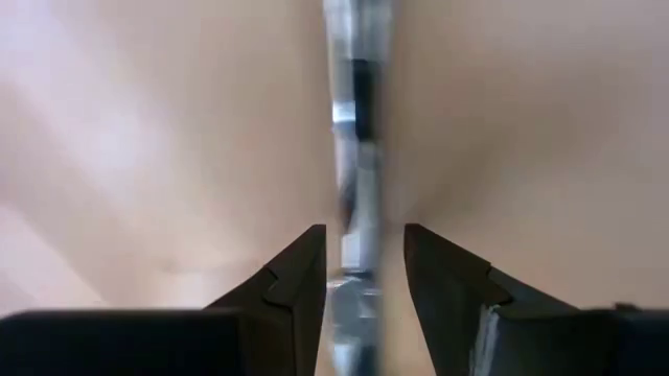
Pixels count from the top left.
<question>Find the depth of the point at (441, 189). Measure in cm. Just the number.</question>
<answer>10.3</answer>
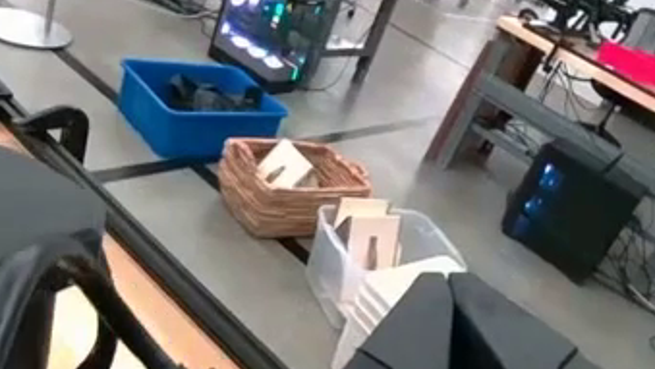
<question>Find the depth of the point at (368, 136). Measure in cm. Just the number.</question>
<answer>337.2</answer>
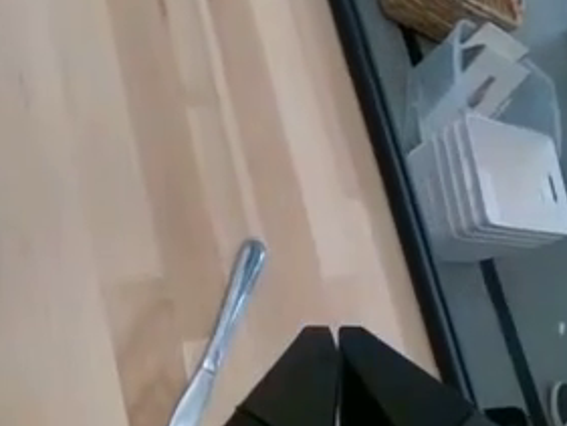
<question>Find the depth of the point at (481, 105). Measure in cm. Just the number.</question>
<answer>203.2</answer>
